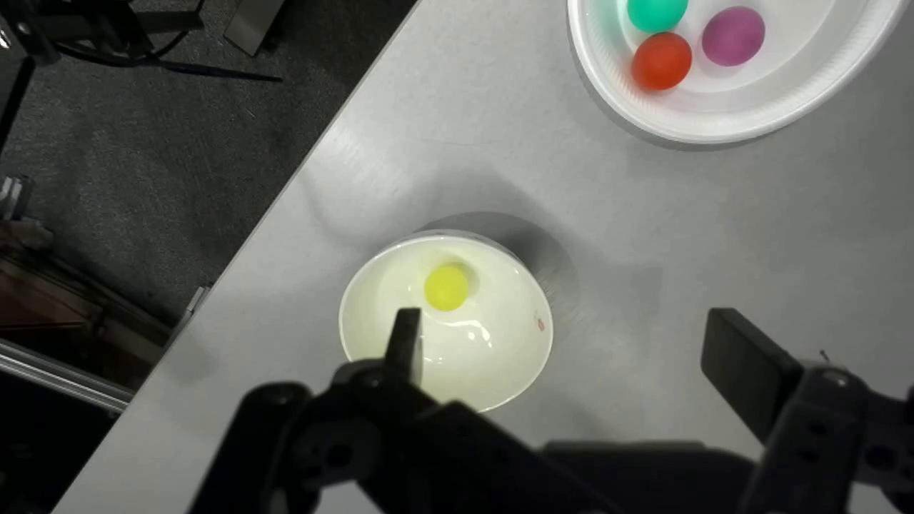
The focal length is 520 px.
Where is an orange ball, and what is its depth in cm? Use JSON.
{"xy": [661, 63], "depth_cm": 36.8}
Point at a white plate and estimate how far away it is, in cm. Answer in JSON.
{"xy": [731, 104], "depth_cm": 39.7}
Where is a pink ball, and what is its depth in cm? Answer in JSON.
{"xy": [734, 31], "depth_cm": 35.0}
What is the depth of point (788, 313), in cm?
49.2
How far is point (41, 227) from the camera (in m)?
1.322
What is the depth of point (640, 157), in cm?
43.3
